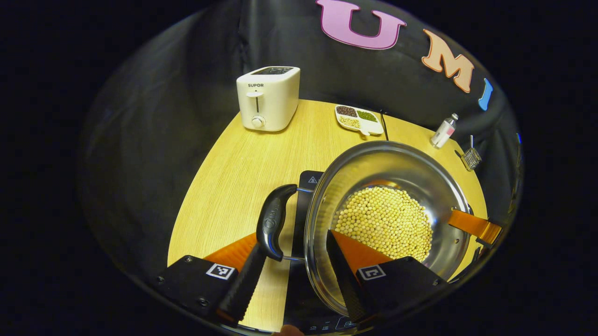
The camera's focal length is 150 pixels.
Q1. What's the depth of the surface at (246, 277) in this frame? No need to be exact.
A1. 7 cm

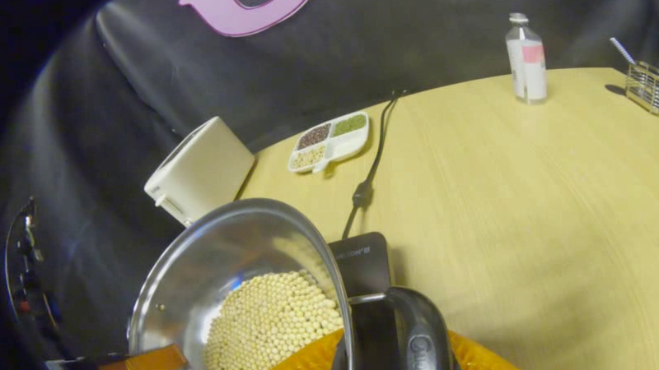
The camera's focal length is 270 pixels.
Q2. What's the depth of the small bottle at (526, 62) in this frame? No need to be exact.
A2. 25 cm

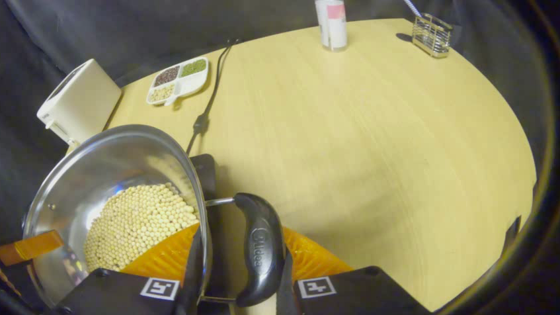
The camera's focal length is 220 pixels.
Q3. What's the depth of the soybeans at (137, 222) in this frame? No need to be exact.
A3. 15 cm

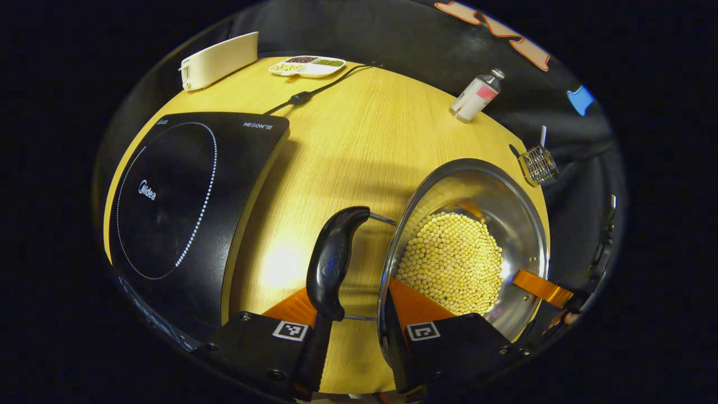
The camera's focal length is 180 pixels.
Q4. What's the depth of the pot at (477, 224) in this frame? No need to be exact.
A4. 21 cm

